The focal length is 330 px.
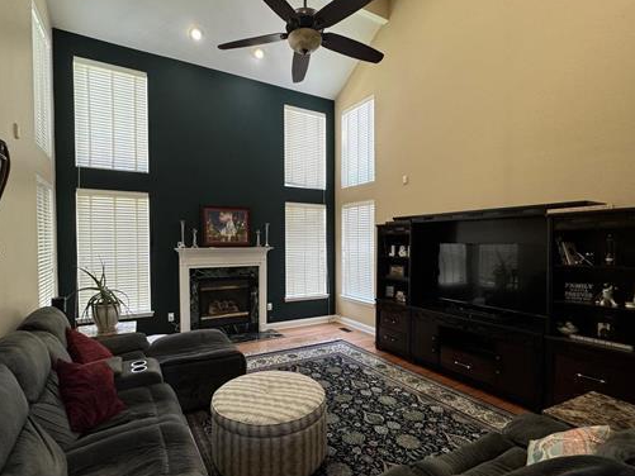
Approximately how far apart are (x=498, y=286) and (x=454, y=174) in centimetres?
146

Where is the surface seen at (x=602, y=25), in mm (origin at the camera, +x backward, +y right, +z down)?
(-2961, 2376, -1764)

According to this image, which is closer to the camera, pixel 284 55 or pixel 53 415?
pixel 53 415

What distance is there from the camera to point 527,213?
10.0 ft

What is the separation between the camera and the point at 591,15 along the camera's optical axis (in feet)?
9.96

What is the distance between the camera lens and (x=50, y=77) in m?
3.80

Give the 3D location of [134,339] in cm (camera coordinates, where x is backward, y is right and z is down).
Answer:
(-304, -178, 100)

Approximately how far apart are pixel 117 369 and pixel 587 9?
4.82m

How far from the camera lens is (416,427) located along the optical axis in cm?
263

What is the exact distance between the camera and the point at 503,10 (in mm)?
3670

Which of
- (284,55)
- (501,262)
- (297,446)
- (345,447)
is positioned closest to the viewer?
(297,446)

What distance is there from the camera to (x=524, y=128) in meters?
3.49

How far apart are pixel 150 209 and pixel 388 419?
406 cm

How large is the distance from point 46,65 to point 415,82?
4532 mm

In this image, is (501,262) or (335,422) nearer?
(335,422)

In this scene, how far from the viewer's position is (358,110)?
5.73 metres

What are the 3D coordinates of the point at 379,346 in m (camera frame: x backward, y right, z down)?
(-4.51, 0.85, 1.52)

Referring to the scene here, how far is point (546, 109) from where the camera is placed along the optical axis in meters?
3.32

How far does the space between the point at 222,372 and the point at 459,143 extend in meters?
3.67

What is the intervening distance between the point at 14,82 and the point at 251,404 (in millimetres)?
3010

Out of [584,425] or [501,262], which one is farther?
[501,262]

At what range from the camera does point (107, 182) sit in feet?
14.2

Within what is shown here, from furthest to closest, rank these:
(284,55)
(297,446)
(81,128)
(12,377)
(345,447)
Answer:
(284,55), (81,128), (345,447), (297,446), (12,377)
